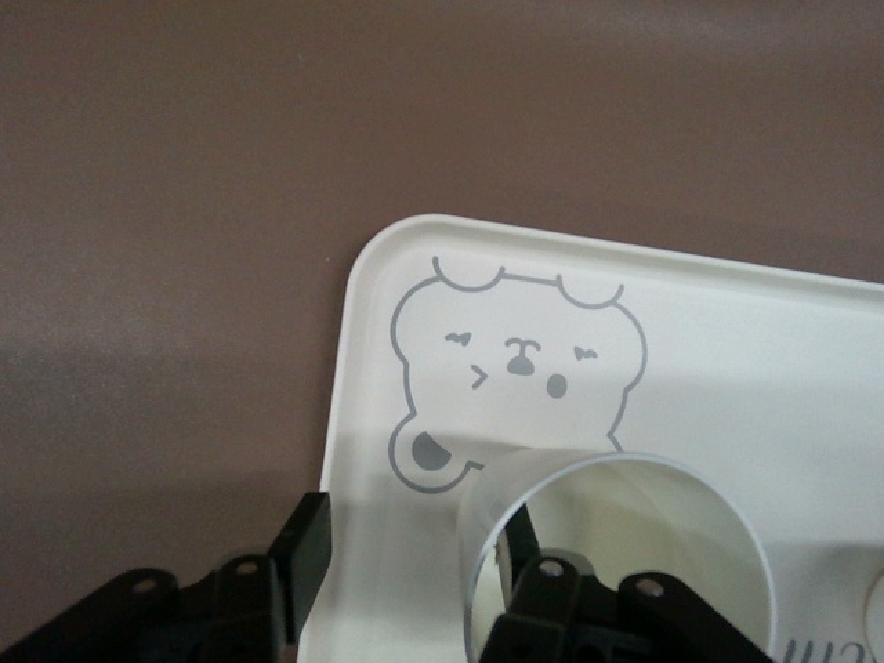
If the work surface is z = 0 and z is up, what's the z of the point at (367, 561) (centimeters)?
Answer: 0
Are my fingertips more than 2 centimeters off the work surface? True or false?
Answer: true
